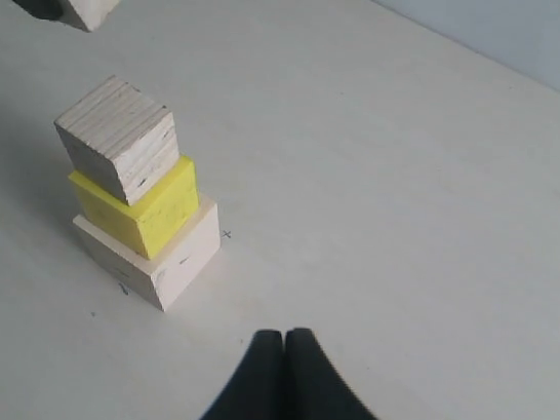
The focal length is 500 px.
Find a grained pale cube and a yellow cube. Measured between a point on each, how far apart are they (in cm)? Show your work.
Grained pale cube: at (118, 134), depth ≈ 30.1 cm
Yellow cube: at (146, 225), depth ≈ 34.6 cm
Offset across the image ≈ 5.4 cm
Depth offset = 34.6 − 30.1 = 4.5 cm
Distance = √(offset across the image² + depth offset²) = √(5.4² + 4.5²) = 7.0 cm
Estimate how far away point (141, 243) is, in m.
0.361
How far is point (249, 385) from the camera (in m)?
0.089
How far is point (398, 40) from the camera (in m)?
0.642
